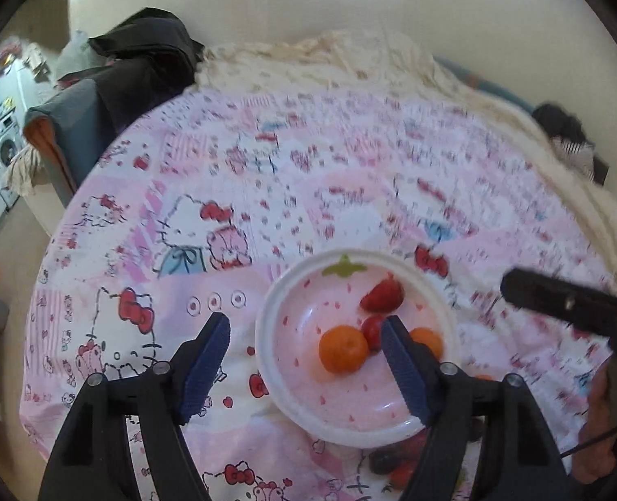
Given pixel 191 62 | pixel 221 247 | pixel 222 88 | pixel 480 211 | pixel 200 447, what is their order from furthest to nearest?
pixel 191 62 → pixel 222 88 → pixel 480 211 → pixel 221 247 → pixel 200 447

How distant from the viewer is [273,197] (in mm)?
325

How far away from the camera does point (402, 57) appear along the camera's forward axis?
96.9 centimetres

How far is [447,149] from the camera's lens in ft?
1.565

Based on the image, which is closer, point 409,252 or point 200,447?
point 200,447

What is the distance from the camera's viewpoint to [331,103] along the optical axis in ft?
1.943

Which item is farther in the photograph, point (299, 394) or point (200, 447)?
point (299, 394)

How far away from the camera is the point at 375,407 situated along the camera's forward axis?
18.5 cm

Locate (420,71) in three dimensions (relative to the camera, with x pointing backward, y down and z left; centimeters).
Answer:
(-94.6, -91.7, -57.9)

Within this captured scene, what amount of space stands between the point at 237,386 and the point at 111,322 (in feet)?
0.438

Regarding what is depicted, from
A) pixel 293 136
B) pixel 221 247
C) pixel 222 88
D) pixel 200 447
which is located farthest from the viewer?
pixel 222 88

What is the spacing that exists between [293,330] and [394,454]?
150 mm

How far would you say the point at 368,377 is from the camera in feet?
0.676

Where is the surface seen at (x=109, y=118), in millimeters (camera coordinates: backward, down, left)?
(-316, -256, 380)

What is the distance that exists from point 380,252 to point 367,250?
1.5cm

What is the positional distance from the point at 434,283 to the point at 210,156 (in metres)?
0.368

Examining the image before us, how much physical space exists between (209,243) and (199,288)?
5.1cm

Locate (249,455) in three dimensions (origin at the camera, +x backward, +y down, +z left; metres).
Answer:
(-0.139, 0.155, 0.044)

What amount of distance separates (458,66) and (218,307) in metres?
1.447

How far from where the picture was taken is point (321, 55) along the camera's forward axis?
97.4cm

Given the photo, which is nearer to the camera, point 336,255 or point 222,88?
point 336,255

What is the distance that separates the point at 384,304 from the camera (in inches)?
9.21

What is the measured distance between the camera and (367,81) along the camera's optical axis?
87.7 cm
